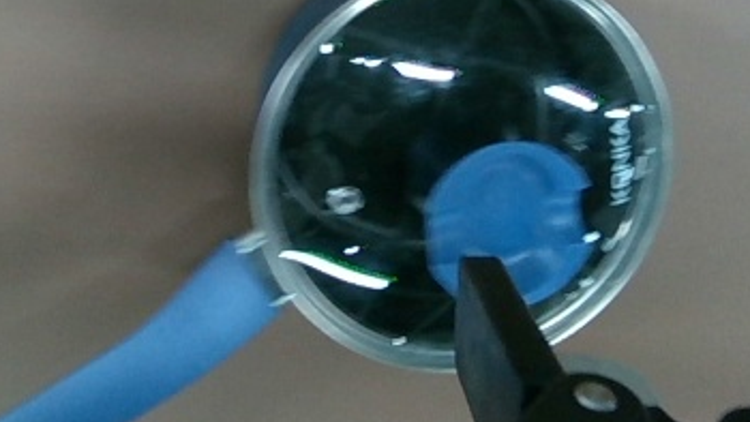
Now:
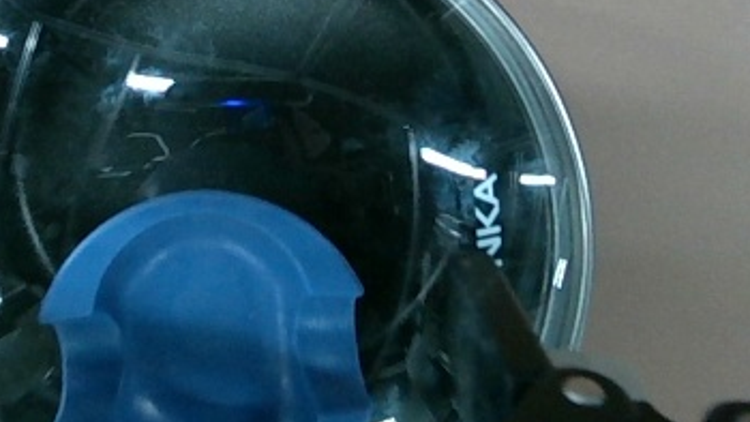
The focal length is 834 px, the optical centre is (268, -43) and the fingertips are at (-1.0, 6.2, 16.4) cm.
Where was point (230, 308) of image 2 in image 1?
[514, 198]
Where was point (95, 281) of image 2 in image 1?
[452, 189]
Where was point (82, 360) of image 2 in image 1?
[446, 228]
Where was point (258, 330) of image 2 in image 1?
[526, 208]
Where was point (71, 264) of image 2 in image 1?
[441, 181]
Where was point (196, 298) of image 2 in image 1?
[498, 194]
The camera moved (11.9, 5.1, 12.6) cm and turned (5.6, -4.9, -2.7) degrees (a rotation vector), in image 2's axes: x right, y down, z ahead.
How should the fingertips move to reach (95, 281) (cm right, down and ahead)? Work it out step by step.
Match in image 1: (452, 189)
Lens distortion: small
Corrected for the turn = (452, 189) rotated by (-5.6, 4.9, 2.7) degrees = (522, 297)
Shift in x = 522 - 95 = 427 px
Pixels from centre = 522 - 268 = 254 px
Depth = (focal length * move right - pixels from centre * move ahead) / shift = (834 * 11.9 - 254 * 12.6) / 427 = (9924.6 - 3200.4) / 427 = 6724.2 / 427 = 15.7 cm
Right of the camera = (x - centre x) * depth / focal length = (95 - 268) * 15.7 / 834 = -3.3 cm
Down from the camera = (y - centre y) * depth / focal length = (281 - (-43)) * 15.7 / 834 = 6.1 cm
From the fingertips = (right, down, depth) - fingertips = (-3.3, 6.1, 15.7) - (-1.0, 6.2, 16.4) = (-2.3, -0.1, -0.7) cm
Between the fingers? maybe
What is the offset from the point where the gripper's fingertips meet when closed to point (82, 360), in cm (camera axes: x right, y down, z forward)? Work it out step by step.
Match in image 1: (446, 228)
Lens distortion: small
Corrected for the turn = (446, 228) rotated by (-5.6, 4.9, 2.7) degrees = (515, 339)
Shift in x = 515 - 82 = 433 px
Pixels from centre = 515 - 268 = 247 px
Depth = (focal length * move right - pixels from centre * move ahead) / shift = (834 * 11.9 - 247 * 12.6) / 433 = (9924.6 - 3112.2) / 433 = 6812.4 / 433 = 15.7 cm
Right of the camera = (x - centre x) * depth / focal length = (82 - 268) * 15.7 / 834 = -3.5 cm
Down from the camera = (y - centre y) * depth / focal length = (360 - (-43)) * 15.7 / 834 = 7.6 cm
From the fingertips = (right, down, depth) - fingertips = (-3.5, 7.6, 15.7) - (-1.0, 6.2, 16.4) = (-2.5, 1.4, -0.7) cm
Between the fingers? maybe
